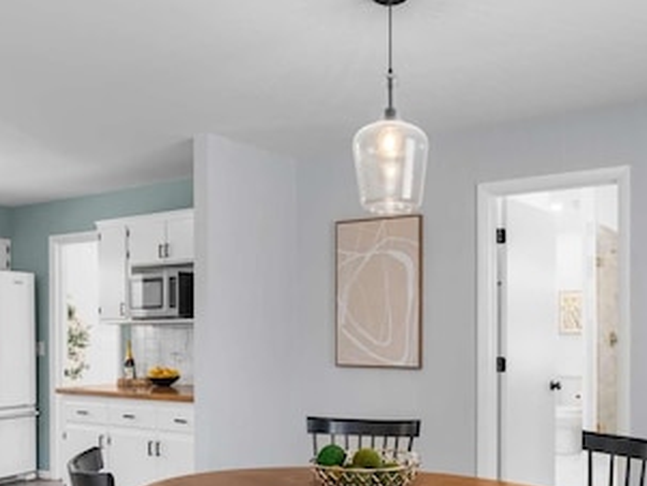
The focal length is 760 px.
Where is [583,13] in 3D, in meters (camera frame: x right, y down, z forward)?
(0.97, -0.84, 2.88)

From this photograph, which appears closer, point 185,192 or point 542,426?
point 542,426

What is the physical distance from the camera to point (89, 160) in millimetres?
5473

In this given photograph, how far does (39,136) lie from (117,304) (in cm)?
155

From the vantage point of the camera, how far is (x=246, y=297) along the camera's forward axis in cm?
476

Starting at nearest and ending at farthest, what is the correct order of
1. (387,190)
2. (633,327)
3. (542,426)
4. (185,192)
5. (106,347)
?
1. (387,190)
2. (633,327)
3. (542,426)
4. (185,192)
5. (106,347)

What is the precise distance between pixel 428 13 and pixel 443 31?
173 mm

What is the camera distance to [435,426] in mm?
4401

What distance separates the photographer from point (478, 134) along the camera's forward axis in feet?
14.6

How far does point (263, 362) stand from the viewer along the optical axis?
15.9 ft

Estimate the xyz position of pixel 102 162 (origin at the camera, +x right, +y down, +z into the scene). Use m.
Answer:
(-1.51, -0.53, 5.54)

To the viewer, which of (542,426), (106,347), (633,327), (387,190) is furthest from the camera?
(106,347)

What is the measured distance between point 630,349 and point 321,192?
227cm

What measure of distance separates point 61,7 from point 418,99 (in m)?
1.72

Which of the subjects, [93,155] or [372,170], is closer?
[372,170]

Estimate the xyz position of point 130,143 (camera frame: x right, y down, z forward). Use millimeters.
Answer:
(-1187, -597, 5006)

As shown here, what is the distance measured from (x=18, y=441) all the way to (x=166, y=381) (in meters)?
1.93

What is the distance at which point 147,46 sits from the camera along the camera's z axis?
3.37 m

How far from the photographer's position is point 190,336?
6.14 meters

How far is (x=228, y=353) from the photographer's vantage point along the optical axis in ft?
15.0

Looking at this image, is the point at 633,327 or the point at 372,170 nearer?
the point at 372,170

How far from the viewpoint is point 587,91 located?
3741 mm

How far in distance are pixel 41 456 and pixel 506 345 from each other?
14.6 feet
